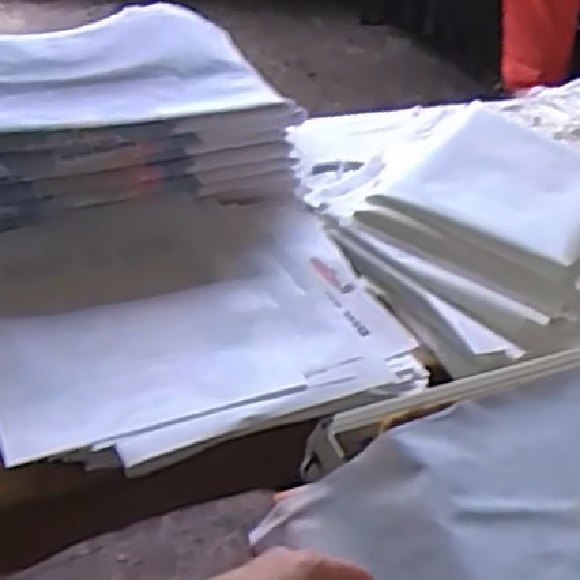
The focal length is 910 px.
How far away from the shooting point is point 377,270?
1.179m

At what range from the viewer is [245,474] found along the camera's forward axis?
1.017 m

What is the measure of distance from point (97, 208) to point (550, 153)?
647 mm

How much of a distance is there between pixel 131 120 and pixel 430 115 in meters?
0.547

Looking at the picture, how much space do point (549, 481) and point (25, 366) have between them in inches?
21.86

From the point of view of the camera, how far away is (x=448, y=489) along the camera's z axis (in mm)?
685

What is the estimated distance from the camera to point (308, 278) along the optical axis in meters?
1.105

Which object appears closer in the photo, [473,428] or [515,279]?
[473,428]

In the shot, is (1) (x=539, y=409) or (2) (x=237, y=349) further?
(2) (x=237, y=349)

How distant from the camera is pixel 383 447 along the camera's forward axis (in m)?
0.726

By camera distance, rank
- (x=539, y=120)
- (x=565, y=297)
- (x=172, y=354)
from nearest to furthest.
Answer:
(x=172, y=354) < (x=565, y=297) < (x=539, y=120)

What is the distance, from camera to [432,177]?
1.273 metres

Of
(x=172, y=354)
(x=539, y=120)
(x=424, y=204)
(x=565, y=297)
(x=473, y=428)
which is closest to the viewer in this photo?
(x=473, y=428)

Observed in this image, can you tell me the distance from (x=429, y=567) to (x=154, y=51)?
916mm

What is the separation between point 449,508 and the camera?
0.679 metres

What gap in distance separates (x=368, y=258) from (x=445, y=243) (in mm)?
103

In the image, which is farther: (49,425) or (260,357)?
(260,357)

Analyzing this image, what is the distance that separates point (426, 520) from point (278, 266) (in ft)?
1.650

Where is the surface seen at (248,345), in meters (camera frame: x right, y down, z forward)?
(-0.047, 0.062, 1.031)

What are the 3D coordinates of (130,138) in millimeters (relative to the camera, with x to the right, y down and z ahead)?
(-206, -195, 1172)

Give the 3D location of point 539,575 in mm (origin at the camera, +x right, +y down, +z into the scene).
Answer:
(175, 200, 643)

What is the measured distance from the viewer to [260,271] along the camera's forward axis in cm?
112.5

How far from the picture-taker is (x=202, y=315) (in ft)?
3.476
